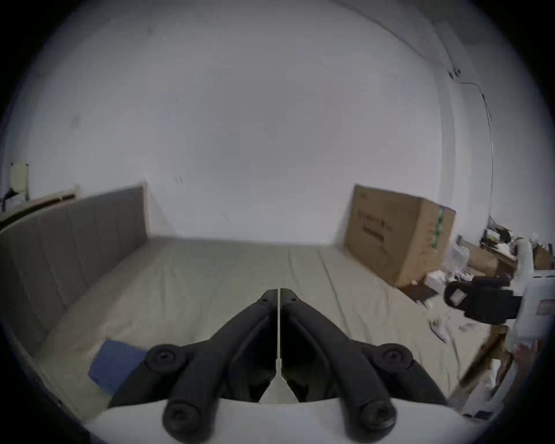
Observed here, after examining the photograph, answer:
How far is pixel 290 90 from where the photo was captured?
0.87 m

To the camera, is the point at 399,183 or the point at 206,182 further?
the point at 399,183

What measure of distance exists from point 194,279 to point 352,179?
3.941 ft

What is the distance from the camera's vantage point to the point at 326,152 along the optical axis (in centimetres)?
104.6

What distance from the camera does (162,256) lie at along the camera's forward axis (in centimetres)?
74.0

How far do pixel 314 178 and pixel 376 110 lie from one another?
84.5 cm

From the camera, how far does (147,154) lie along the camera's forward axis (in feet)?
2.71

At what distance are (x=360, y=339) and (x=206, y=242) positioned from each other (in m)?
0.97

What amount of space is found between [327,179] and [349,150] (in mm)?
296

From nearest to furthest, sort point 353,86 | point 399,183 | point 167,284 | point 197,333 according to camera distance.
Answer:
point 197,333 < point 167,284 < point 353,86 < point 399,183

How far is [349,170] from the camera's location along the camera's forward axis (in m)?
1.11

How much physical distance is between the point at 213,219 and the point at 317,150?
0.84 metres

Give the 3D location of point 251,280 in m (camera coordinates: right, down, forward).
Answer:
(-0.116, 0.255, 0.689)

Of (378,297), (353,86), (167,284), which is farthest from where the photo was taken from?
(353,86)

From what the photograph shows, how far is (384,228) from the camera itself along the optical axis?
84.8 cm

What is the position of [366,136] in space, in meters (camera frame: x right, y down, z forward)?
(0.688, -0.670, 1.049)

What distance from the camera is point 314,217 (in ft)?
3.81

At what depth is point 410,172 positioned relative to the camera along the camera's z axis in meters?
1.19

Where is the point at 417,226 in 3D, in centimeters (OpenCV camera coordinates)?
(68.8, 1.8, 61.9)

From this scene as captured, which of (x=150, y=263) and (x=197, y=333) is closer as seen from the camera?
(x=197, y=333)

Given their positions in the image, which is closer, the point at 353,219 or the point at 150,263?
the point at 150,263

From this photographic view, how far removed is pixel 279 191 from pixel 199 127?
684mm

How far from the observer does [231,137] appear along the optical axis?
91.7 cm
